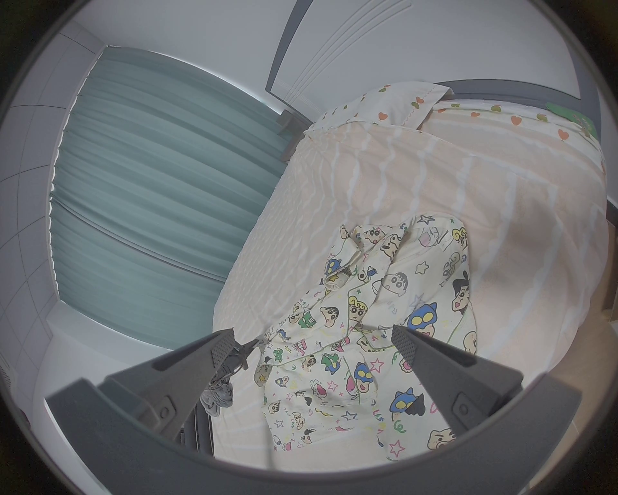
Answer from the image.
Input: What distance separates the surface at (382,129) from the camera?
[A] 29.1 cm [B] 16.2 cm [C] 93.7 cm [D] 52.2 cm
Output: [A] 29.1 cm
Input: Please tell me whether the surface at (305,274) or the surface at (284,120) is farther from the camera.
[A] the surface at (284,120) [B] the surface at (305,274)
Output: [A] the surface at (284,120)
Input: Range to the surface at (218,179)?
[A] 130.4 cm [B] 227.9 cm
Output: [A] 130.4 cm
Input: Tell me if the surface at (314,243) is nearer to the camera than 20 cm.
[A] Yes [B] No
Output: [B] No
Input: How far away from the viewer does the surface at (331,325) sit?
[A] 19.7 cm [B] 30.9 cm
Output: [B] 30.9 cm
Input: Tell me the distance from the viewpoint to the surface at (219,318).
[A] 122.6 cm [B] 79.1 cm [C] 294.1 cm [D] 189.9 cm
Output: [A] 122.6 cm
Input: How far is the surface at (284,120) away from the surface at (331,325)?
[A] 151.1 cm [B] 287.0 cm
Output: [A] 151.1 cm
